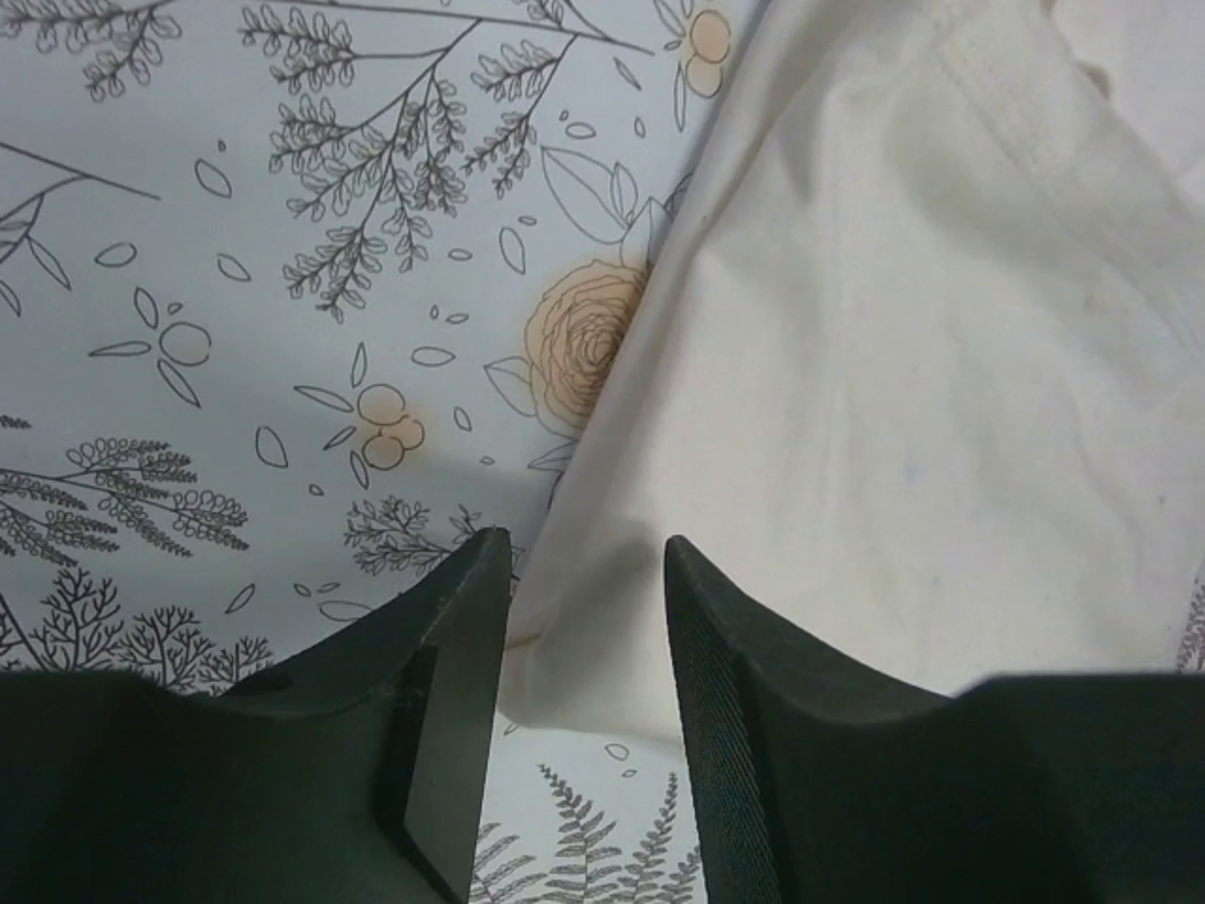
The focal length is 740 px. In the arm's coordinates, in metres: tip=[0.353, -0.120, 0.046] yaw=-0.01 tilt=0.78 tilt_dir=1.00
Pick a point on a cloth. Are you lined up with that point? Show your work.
Cloth: pixel (906, 387)
Spot straight below the gripper: (531, 513)
Gap right in the picture ≈ 0.116 m
Gap up in the picture ≈ 0.022 m
Picture right, in the arm's axes = (cos(yaw), sin(yaw)) = (cos(-0.01), sin(-0.01)) = (1.000, -0.010)
Picture up, in the arm's axes = (-sin(yaw), cos(yaw)) = (0.010, 1.000)
Move = gap right × picture right + gap up × picture up = 0.116 × (1.000, -0.010) + 0.022 × (0.010, 1.000) = (0.116, 0.021) m
New position = tip + move = (0.353, -0.120) + (0.116, 0.021) = (0.469, -0.099) m
Distance to move = √(0.116² + 0.021²) = 0.118 m
Lined up (within 0.02 m)? 0.118 ≥ 0.02, so no
